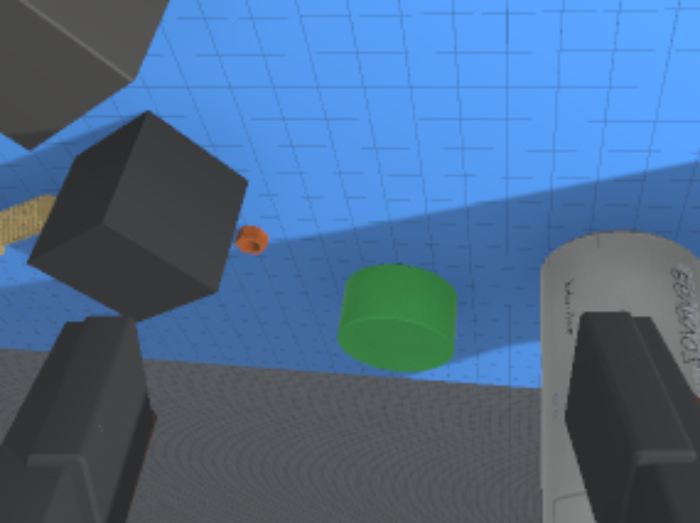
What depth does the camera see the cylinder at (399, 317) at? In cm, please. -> 36.2cm.
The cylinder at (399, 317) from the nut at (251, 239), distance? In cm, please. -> 7.4cm.
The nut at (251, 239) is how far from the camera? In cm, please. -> 36.4cm.
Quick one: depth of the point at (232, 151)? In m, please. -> 0.322m.
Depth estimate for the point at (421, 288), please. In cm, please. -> 37.2cm.
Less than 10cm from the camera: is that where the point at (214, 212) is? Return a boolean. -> False
